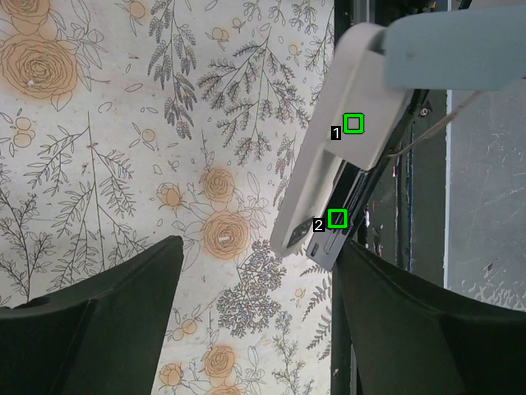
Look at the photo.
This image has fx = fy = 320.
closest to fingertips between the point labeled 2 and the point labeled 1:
point labeled 2
